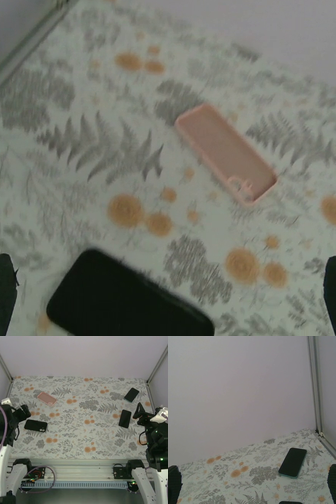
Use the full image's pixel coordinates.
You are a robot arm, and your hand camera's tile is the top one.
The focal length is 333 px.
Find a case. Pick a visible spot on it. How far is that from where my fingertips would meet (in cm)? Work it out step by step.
Where the fingertips would meet: pixel (170, 271), depth ~ 9.5 cm
Case: pixel (225, 155), depth ~ 44.7 cm
Ahead = object depth - fingertip depth = 44.7 - 9.5 = 35.2 cm
Right of the fingertips ~ 8.0 cm
Down from the fingertips ~ -2.9 cm
Straight-line distance = sqrt(ahead**2 + right**2 + down**2) = sqrt(35.2**2 + 8.0**2 + (-2.9)**2) = 36.2 cm
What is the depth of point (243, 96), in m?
0.528
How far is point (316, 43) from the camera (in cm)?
55.2
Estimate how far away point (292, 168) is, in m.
0.474
